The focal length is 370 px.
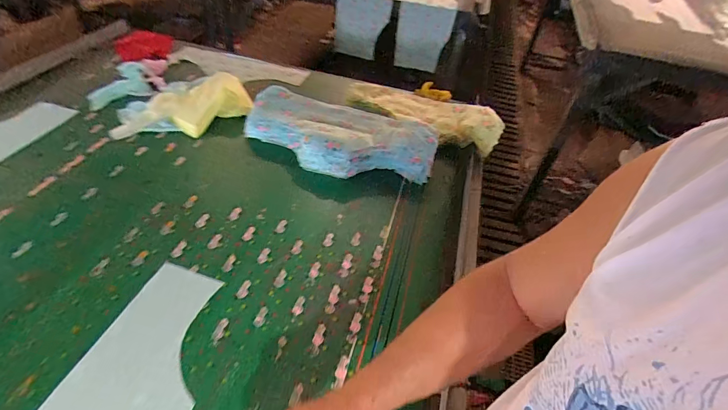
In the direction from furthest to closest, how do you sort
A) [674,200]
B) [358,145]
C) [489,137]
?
[489,137] → [358,145] → [674,200]

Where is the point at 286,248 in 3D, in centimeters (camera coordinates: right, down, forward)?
(-14.9, 8.4, 70.8)

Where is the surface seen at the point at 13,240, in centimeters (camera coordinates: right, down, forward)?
(-64.9, 6.6, 68.3)

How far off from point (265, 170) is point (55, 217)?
0.417m

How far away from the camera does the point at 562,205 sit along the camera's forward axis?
7.518 feet

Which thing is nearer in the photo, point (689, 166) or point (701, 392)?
point (701, 392)

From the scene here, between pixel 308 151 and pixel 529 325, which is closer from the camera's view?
pixel 529 325

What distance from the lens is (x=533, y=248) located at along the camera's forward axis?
409 mm

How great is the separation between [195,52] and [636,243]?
4.496 ft

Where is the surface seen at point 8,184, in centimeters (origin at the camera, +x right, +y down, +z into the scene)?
(-72.3, -4.2, 75.1)

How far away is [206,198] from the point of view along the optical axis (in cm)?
77.7

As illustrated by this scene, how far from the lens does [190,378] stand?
0.532 meters

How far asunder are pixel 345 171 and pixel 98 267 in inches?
20.10

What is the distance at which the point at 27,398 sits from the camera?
1.638 feet

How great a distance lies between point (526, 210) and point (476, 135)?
1513 millimetres

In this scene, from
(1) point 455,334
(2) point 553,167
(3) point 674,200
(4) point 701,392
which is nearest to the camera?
(4) point 701,392

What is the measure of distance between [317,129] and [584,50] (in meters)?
1.339

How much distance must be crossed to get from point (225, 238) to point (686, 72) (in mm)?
2106

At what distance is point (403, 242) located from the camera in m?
0.754

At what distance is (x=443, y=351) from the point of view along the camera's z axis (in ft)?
1.299

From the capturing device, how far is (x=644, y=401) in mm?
207

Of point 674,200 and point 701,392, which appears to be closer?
point 701,392

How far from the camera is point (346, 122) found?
912 mm
